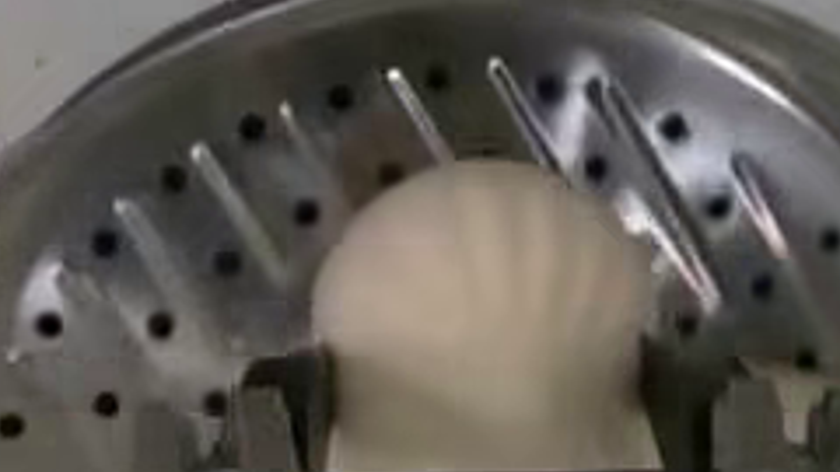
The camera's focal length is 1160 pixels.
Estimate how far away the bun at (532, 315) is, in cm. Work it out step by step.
Actual span ≈ 7.0 cm
Edges: (312, 320), (652, 313)
Span in pixels = √((652 − 312)² + (320 − 313)²) = 340 px
Distance = focal length × actual span ÷ span in pixels = 1160 × 7.0 ÷ 340 = 23.9 cm
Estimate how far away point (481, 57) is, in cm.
27.0
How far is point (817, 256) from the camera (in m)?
0.285
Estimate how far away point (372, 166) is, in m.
0.272
